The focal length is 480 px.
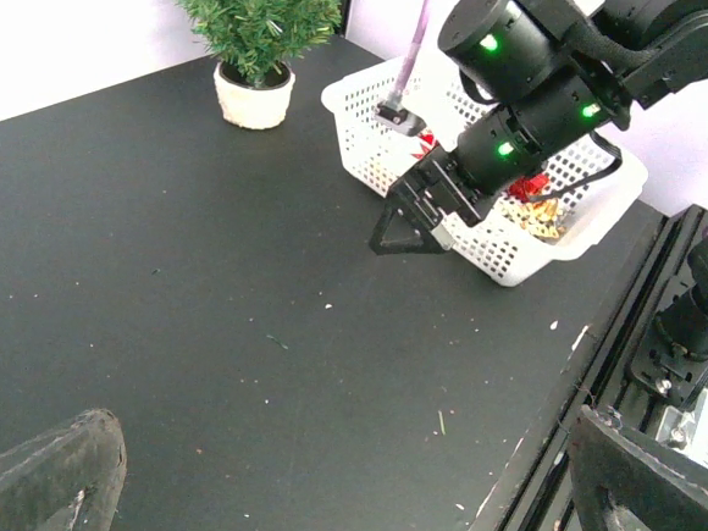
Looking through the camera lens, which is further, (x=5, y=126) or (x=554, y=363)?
(x=5, y=126)

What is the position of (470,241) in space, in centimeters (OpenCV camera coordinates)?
(13.1, -2.7, 54.5)

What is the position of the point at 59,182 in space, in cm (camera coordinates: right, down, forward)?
(-33.7, -9.5, 53.9)

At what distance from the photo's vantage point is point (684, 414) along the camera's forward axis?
0.49m

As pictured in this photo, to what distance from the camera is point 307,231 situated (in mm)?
562

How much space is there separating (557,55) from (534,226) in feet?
1.18

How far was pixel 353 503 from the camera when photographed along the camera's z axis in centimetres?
37.5

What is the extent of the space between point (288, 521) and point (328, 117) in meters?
0.56

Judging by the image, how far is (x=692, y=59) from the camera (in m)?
0.27

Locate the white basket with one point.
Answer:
(363,128)

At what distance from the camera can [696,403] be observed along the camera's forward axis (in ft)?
1.64

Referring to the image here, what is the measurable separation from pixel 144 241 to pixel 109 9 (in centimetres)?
35.5

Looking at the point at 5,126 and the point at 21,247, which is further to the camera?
the point at 5,126

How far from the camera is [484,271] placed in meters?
0.56

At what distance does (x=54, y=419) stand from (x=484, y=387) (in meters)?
0.38

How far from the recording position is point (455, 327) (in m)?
0.51

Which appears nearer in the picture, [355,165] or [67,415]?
[67,415]

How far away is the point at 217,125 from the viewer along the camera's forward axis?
665 mm
